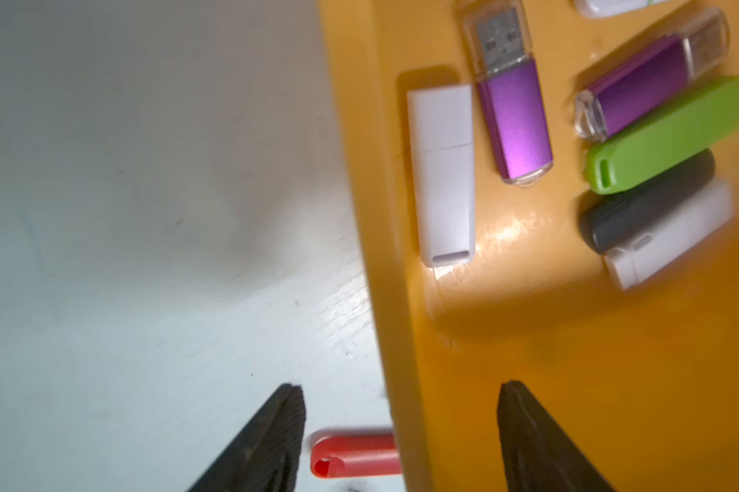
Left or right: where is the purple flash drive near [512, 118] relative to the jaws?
Right
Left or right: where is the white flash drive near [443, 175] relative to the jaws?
Right
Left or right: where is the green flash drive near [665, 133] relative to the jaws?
Right
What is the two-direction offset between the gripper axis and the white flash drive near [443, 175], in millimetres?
Right: 12 millimetres; up: 50 millimetres
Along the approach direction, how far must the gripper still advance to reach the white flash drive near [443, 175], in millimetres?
37 millimetres
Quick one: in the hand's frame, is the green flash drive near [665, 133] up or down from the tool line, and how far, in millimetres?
Up: 60 millimetres
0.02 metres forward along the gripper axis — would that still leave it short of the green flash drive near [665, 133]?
Yes
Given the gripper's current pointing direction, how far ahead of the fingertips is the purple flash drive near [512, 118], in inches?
1.6 inches
